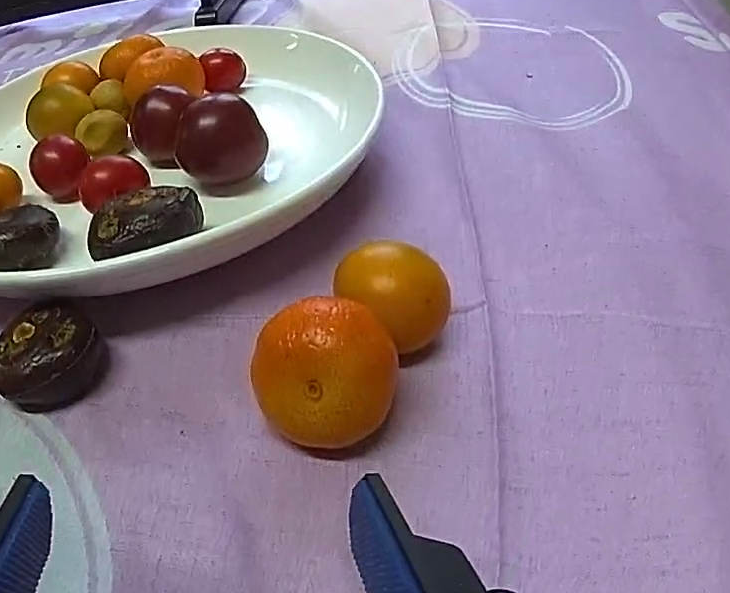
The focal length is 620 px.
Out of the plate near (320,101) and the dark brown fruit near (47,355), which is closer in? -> the dark brown fruit
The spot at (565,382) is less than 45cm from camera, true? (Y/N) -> Y
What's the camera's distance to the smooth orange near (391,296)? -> about 19.3cm
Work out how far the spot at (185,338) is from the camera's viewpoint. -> about 21.5cm
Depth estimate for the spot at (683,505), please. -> about 16.0cm
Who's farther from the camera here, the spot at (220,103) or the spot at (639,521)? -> the spot at (220,103)
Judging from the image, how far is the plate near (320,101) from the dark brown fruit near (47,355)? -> about 20.3cm
